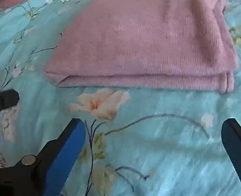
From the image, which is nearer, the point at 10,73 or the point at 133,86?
the point at 133,86

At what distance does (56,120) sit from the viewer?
0.227m

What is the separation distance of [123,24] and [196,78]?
0.347 feet

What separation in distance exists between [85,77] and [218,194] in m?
0.192

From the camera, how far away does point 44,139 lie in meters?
0.218

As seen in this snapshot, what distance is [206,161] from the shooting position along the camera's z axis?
138 mm

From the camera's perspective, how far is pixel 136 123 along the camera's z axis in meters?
0.187

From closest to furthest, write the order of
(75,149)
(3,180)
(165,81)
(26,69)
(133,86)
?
(3,180)
(75,149)
(165,81)
(133,86)
(26,69)

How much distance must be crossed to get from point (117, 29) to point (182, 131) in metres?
0.135

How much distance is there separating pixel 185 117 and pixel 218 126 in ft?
0.107

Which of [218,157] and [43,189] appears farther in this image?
[218,157]

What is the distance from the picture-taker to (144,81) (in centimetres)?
20.5

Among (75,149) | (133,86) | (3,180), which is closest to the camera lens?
(3,180)

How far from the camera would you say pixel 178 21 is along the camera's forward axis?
0.195 m

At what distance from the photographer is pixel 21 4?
55.9 centimetres

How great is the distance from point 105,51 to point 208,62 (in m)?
0.110

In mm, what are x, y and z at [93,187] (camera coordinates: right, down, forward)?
(-27, 82, 166)

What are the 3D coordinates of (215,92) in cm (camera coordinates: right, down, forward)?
(9.5, -0.3, 18.3)

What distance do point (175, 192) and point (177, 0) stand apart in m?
0.207

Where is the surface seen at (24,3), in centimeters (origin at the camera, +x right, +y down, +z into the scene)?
(-34.8, -30.2, 56.2)

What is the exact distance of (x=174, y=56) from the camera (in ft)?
0.610

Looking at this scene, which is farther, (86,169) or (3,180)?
(86,169)

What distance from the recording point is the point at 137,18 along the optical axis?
0.216m
